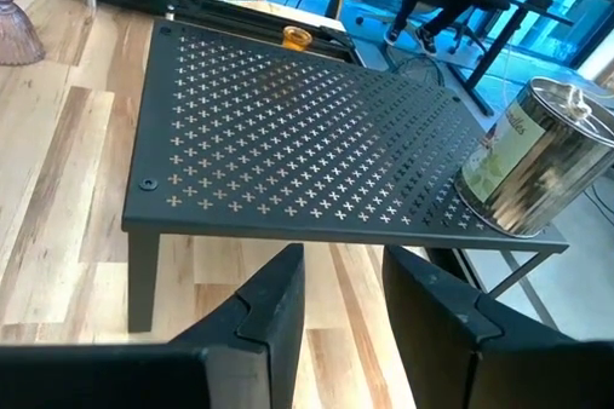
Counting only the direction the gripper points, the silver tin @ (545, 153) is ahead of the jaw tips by 6 in.
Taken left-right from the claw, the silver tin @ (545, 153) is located 5 in right.
